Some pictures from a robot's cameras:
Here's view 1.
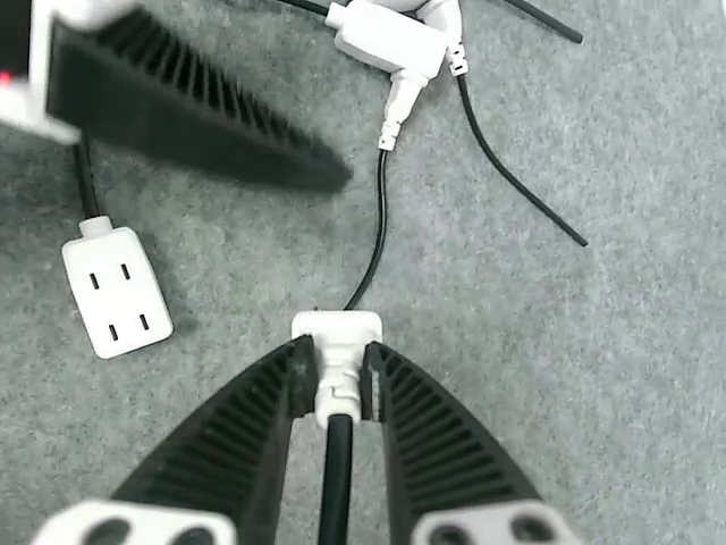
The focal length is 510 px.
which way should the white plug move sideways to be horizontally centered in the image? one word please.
right
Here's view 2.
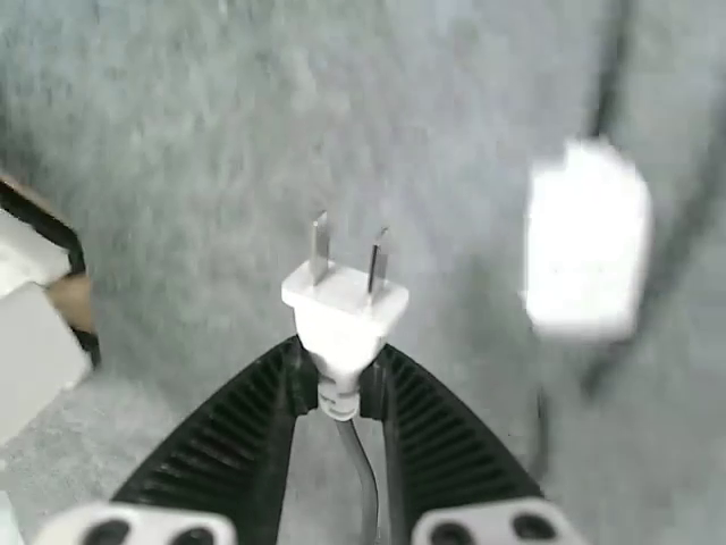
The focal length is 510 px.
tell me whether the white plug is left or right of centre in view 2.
right
